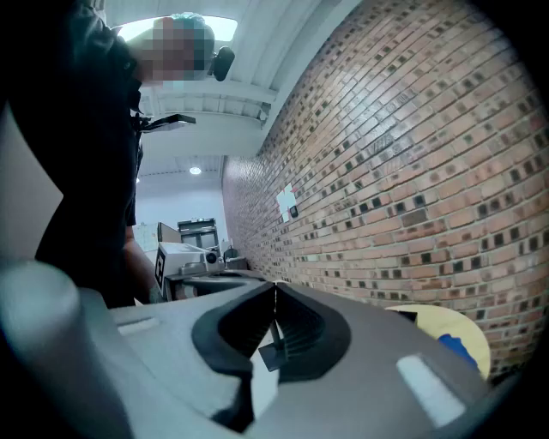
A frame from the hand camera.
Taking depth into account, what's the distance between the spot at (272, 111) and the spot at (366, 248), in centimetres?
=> About 162.0 cm
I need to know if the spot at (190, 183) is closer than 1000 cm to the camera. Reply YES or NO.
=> YES
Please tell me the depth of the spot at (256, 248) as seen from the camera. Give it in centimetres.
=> About 223.9 cm
